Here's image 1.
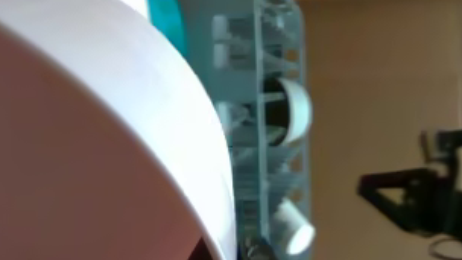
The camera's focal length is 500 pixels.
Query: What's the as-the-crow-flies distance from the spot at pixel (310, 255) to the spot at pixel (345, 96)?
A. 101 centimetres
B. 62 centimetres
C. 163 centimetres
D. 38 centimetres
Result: D.
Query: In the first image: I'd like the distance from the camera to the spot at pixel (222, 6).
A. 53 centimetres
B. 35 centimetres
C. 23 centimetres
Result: A.
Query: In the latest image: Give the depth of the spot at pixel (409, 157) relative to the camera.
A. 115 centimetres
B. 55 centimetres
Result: A.
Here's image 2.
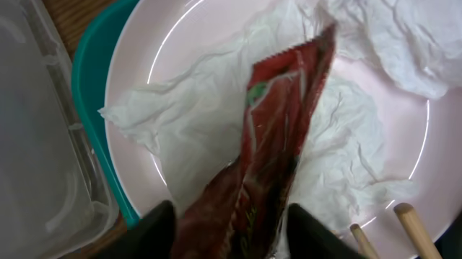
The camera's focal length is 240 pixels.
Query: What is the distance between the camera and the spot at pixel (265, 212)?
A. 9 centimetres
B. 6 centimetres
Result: A.
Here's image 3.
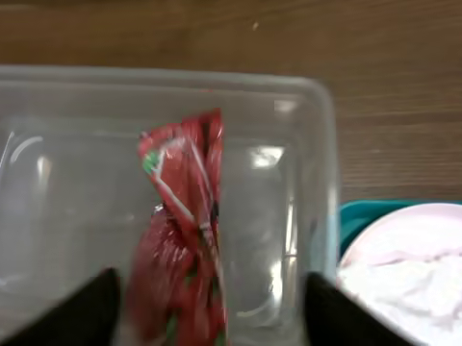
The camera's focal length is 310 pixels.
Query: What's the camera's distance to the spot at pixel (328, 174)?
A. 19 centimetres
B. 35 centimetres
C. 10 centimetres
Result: A.
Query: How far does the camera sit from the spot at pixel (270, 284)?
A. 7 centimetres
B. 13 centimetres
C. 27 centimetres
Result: C.
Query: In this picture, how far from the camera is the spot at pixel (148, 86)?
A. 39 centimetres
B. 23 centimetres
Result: B.
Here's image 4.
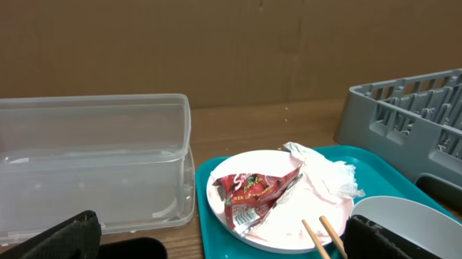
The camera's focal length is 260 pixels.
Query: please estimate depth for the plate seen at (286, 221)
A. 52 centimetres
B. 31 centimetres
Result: B.
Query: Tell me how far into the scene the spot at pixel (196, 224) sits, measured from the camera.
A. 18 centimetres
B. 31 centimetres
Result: B.
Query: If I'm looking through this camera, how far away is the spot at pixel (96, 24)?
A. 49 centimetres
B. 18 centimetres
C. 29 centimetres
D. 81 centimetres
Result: A.
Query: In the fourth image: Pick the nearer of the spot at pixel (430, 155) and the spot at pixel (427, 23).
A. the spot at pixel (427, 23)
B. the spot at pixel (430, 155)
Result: B.
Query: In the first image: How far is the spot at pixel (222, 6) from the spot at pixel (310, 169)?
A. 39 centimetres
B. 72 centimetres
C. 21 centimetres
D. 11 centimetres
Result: B.
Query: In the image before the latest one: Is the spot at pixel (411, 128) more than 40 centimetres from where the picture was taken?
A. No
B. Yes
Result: A.
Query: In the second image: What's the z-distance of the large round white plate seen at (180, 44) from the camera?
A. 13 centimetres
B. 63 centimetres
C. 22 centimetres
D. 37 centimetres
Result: A.
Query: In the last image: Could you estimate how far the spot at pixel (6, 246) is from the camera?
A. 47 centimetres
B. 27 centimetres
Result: B.
